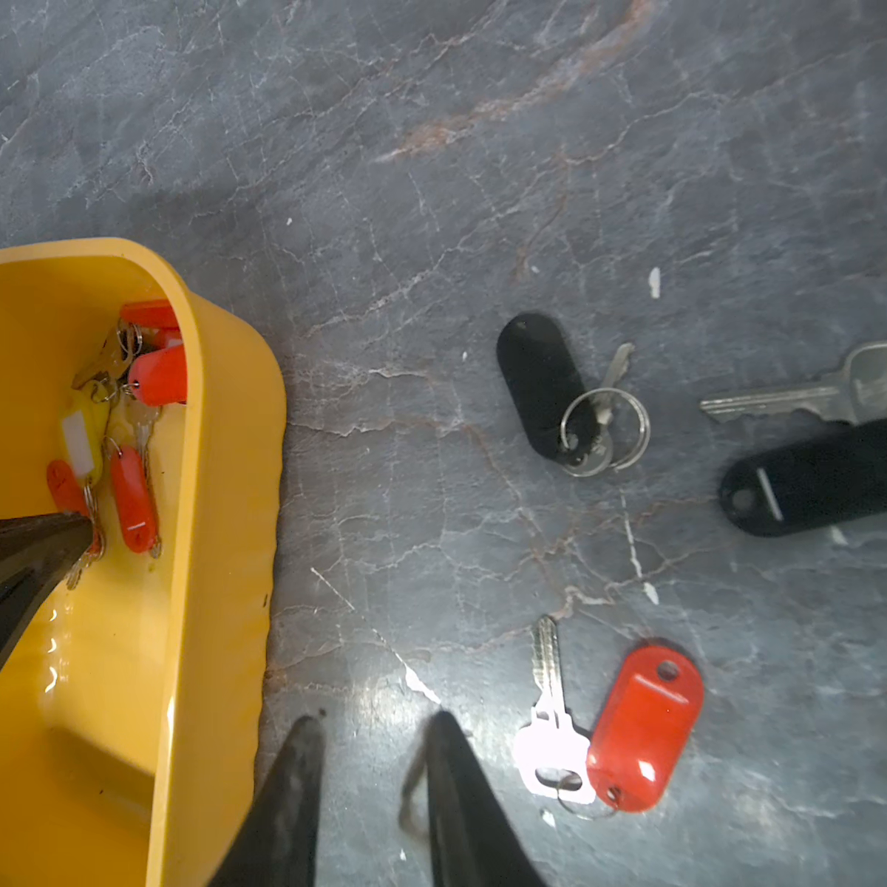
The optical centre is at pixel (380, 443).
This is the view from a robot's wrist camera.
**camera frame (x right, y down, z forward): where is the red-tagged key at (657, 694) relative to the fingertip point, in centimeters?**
[8.5, 2.0, 5.4]

